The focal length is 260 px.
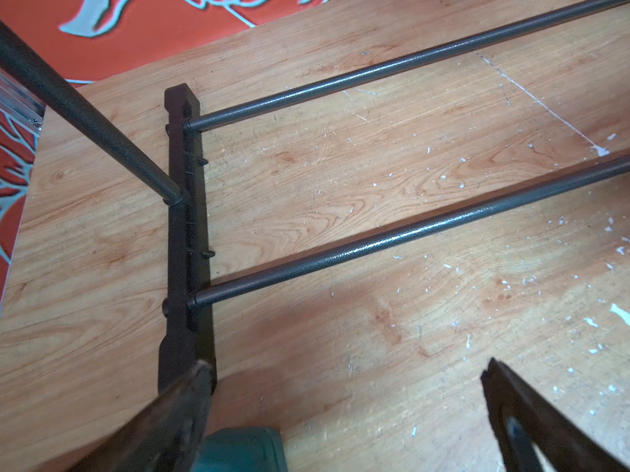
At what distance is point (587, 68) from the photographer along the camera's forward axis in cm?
25.6

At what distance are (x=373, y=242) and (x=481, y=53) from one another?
0.268 meters

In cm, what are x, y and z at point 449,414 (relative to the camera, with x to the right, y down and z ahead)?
(8.9, 11.0, 17.0)

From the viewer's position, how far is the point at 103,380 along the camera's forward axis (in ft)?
0.739

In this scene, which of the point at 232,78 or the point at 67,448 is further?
the point at 232,78

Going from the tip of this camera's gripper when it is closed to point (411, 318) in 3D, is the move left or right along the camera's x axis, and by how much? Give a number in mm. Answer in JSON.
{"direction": "right", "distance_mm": 66}

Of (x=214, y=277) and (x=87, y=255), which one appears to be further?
(x=87, y=255)

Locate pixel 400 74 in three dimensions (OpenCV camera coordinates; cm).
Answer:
(10.3, -18.1, 30.3)

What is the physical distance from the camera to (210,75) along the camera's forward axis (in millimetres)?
365

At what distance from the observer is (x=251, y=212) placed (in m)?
0.264

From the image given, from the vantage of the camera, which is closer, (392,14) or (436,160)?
(436,160)

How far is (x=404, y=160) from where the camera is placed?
254 mm

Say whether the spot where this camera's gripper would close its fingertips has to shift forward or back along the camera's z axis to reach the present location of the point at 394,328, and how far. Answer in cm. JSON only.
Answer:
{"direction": "forward", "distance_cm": 10.1}

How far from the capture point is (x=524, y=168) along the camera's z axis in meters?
0.227

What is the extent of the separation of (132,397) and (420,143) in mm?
319

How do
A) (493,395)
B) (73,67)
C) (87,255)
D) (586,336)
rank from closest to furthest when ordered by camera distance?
(493,395), (586,336), (87,255), (73,67)

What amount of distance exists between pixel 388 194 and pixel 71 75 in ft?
1.480

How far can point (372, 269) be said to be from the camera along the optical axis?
219 mm

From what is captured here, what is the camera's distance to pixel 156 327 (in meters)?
0.235

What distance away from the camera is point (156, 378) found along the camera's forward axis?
8.58 inches

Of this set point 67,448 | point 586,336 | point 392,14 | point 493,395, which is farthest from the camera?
point 392,14

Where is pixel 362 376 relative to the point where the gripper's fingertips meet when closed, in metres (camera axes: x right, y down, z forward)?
(0.027, 0.046, 0.093)

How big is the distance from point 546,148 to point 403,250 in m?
0.169

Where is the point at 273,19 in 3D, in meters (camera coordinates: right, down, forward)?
(-0.061, -0.303, 0.394)

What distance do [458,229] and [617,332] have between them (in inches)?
4.72

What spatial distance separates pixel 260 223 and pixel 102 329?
15.5cm

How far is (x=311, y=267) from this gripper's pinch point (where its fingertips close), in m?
0.120
